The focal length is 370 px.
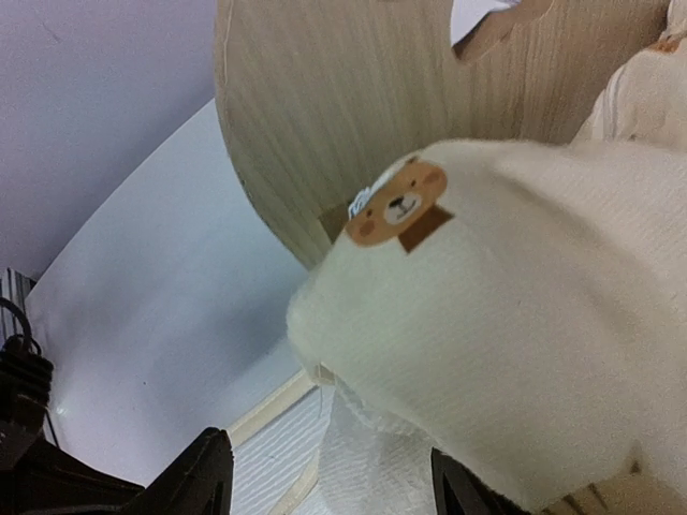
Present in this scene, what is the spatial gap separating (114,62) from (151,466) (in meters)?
0.40

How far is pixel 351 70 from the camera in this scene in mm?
100

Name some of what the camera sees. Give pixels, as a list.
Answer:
- cream animal-print cushion (515,342)

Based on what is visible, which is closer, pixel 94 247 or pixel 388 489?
pixel 388 489

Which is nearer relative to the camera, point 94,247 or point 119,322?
point 119,322

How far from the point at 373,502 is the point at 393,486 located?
0.057 ft

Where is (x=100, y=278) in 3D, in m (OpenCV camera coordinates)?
(-0.250, 0.021, 0.337)

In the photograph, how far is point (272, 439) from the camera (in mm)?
229

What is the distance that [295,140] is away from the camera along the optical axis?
0.376 feet

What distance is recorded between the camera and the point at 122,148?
0.39 meters

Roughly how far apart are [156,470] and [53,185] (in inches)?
13.58

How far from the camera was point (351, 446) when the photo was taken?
213 millimetres

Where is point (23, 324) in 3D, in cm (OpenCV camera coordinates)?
(-39.4, 8.3, 34.3)

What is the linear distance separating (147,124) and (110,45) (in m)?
0.12

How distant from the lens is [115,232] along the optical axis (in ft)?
1.17

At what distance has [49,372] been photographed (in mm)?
107

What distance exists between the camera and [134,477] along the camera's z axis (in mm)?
240

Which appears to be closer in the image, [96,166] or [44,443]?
[44,443]
